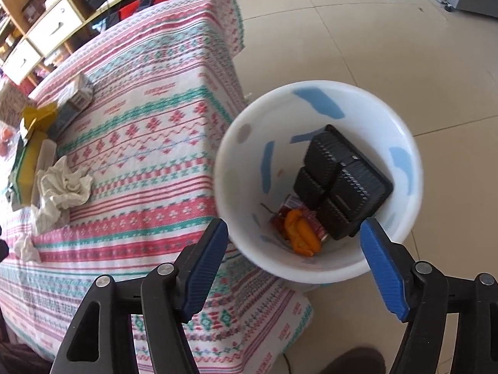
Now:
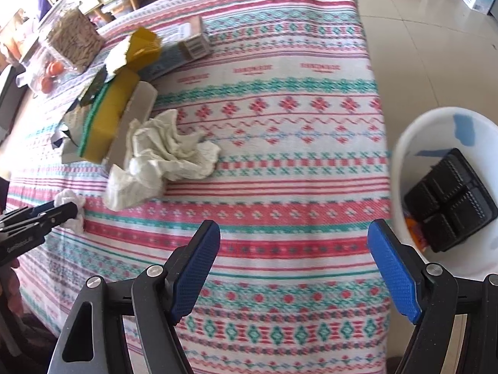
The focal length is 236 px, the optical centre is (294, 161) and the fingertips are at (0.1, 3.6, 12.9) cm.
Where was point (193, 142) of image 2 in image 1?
[78, 178]
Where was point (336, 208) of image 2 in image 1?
[163, 212]
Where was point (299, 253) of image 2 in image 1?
[139, 253]
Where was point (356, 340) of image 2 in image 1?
[199, 332]
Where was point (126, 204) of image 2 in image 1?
[41, 231]
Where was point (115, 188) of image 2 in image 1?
[34, 221]
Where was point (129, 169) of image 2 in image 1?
[41, 206]
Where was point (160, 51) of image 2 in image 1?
[56, 111]
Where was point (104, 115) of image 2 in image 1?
[24, 170]
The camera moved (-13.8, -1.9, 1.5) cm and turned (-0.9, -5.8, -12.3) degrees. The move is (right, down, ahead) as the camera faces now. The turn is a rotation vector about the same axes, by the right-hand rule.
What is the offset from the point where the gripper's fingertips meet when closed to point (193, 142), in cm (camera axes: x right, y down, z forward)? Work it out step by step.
Same point in image 1: (78, 178)
Lens distortion: too large to triangulate
Depth by eye: about 19.2 cm
Right of the camera: about -8.8 cm
Down from the camera: about -1.6 cm
From the fingertips = (right, down, depth) - fingertips = (-8.8, -1.6, 19.2) - (0.1, 3.6, 12.9) = (-8.9, -5.2, 6.3) cm
Between the fingers? no
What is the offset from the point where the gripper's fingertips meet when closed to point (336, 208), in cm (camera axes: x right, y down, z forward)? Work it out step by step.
Same point in image 1: (163, 212)
Lens distortion: too large to triangulate
Depth by eye: about 18.0 cm
Right of the camera: about 3.3 cm
Down from the camera: about 3.7 cm
From the fingertips = (right, down, depth) - fingertips = (3.3, 3.7, 18.0) - (0.1, 3.6, 12.9) = (3.2, 0.1, 5.1) cm
Between the fingers? no
